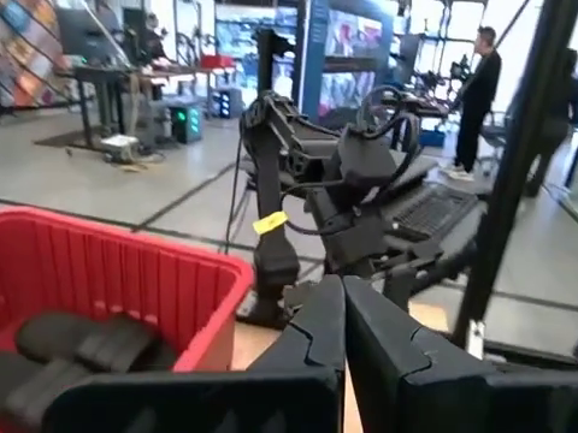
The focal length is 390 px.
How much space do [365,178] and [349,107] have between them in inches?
39.99

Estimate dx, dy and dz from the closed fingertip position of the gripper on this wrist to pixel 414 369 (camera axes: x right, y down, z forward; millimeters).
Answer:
(4, 3, -51)

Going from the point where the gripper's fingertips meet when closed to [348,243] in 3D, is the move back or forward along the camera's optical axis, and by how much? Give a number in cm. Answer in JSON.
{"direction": "forward", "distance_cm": 34.2}

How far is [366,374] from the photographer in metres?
0.079

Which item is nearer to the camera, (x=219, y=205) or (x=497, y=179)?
(x=497, y=179)

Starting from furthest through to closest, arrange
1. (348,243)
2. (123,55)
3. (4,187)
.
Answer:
(123,55)
(4,187)
(348,243)

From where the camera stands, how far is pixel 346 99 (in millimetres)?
1331

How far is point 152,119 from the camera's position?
5254mm

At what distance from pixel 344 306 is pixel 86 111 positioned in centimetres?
548.2

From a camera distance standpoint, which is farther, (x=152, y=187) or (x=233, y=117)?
(x=233, y=117)

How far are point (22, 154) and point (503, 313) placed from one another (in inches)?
205.51

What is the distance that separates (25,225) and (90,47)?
15.654ft

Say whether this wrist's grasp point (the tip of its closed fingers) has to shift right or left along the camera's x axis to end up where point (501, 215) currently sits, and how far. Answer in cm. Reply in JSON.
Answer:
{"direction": "right", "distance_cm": 31.2}

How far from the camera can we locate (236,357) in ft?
2.214

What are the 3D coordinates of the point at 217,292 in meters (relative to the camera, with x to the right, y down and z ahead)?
(-0.111, 0.120, 0.614)

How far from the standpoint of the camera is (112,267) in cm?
65.7

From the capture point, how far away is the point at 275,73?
1246 millimetres

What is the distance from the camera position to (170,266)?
0.623 metres

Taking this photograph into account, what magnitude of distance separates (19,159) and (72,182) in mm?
1055

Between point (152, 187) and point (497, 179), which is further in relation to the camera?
point (152, 187)

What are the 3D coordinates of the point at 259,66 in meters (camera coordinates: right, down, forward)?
(-0.092, -0.474, 1.240)

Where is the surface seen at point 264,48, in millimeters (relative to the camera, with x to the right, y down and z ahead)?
(-75, -518, 1208)

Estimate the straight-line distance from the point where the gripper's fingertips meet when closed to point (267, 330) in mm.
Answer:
664

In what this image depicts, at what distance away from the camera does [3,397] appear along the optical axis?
538mm

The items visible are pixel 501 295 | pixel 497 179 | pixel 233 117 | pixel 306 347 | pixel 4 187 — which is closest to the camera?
pixel 306 347

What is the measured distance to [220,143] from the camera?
5.773m

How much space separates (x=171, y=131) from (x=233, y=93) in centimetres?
124.3
